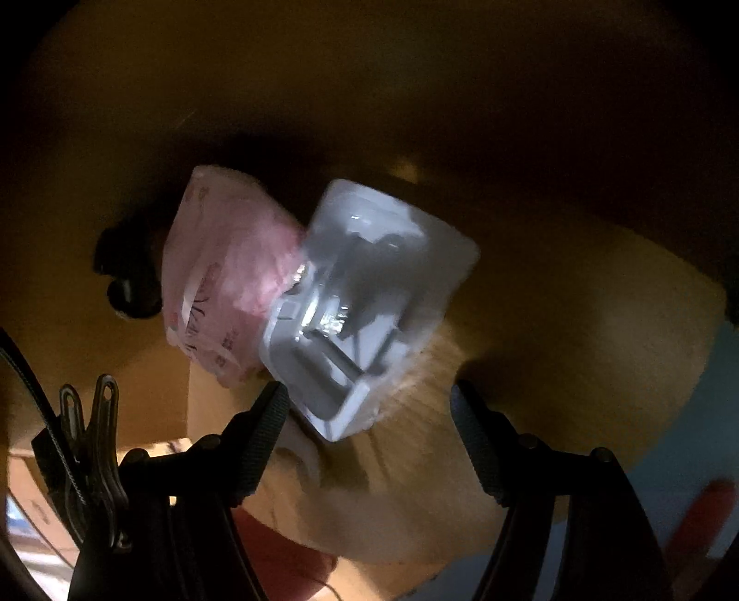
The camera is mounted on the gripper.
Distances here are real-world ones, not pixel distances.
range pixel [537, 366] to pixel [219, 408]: 290 mm.
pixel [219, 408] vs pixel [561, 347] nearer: Pixel [561, 347].
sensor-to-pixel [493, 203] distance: 117 mm.
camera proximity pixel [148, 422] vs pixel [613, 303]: Pixel [613, 303].
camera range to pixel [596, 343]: 90 mm.
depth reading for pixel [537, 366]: 105 mm.
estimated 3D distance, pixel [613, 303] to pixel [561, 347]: 31 mm.
